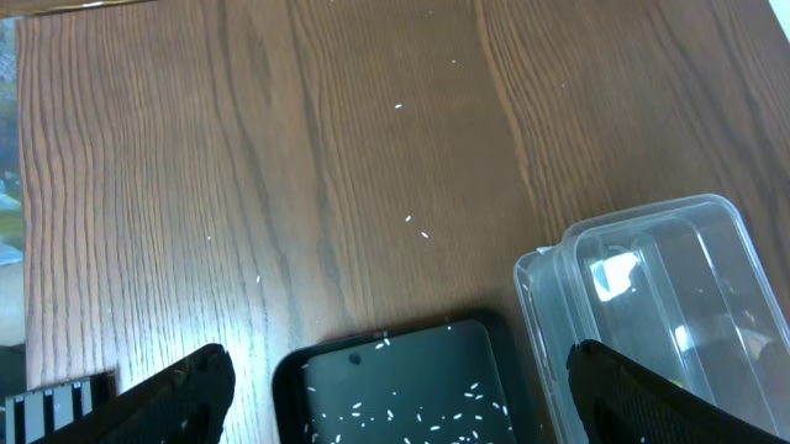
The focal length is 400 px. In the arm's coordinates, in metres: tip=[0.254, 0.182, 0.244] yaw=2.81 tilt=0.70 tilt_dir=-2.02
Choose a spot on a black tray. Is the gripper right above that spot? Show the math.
Black tray: at (401, 371)
Spot straight below the gripper: (366, 333)
Offset right in the picture ≈ 0.031 m
Offset up in the picture ≈ -0.031 m
Picture right, in the arm's axes = (cos(yaw), sin(yaw)) = (cos(2.81), sin(2.81)) = (-0.946, 0.326)
Picture up, in the arm's axes = (-sin(yaw), cos(yaw)) = (-0.326, -0.946)
Move = offset right × picture right + offset up × picture up = 0.031 × (-0.946, 0.326) + (-0.031) × (-0.326, -0.946) = (-0.019, 0.039) m
New position = tip + move = (0.254, 0.182) + (-0.019, 0.039) = (0.235, 0.221) m
Distance to move = √((-0.019)² + 0.039²) = 0.043 m
Lined up (within 0.02 m)? 0.043 ≥ 0.02, so no
